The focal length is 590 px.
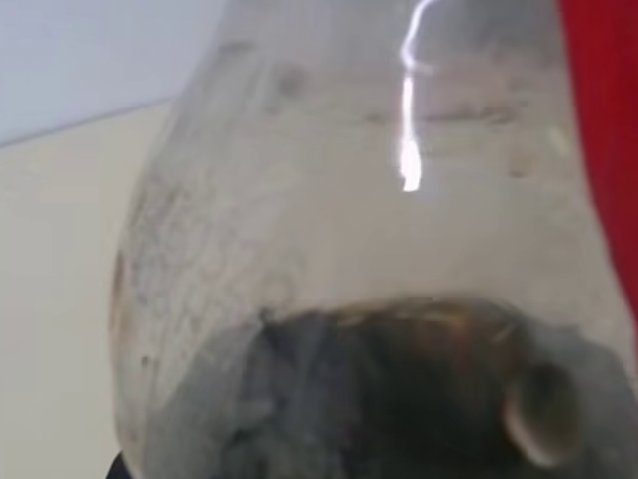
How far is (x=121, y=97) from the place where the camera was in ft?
1.979

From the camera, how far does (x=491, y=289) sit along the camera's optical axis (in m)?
0.194

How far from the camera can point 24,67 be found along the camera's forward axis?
1.763 ft

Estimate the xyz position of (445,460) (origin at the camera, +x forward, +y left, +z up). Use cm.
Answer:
(9.9, -2.2, -3.8)

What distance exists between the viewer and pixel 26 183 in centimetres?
44.5

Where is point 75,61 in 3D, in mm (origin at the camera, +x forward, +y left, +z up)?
(564, 226, 165)

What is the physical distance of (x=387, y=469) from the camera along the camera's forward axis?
0.370ft

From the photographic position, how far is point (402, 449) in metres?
0.108

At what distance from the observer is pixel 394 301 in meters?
0.190

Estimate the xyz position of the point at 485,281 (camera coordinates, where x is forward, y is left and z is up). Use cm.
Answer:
(19.5, -5.6, -1.4)

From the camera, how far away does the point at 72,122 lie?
57.5 cm

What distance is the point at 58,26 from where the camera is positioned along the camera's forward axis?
1.792 feet
